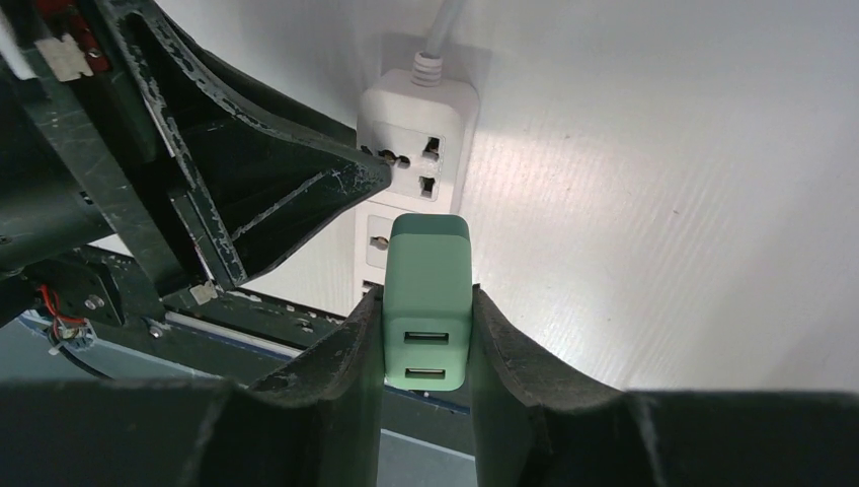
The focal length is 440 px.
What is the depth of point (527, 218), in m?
0.23
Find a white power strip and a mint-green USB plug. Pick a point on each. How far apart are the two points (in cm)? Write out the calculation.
White power strip: at (418, 107), depth ≈ 18.4 cm
Mint-green USB plug: at (427, 273), depth ≈ 13.1 cm
Difference in the image plane ≈ 6.6 cm
Depth difference = 18.4 - 13.1 = 5.3 cm
Straight-line distance = √(difference in the image plane² + depth difference²) = √(6.6² + 5.3²) = 8.5 cm
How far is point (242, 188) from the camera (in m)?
0.16
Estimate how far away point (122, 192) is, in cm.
11.9
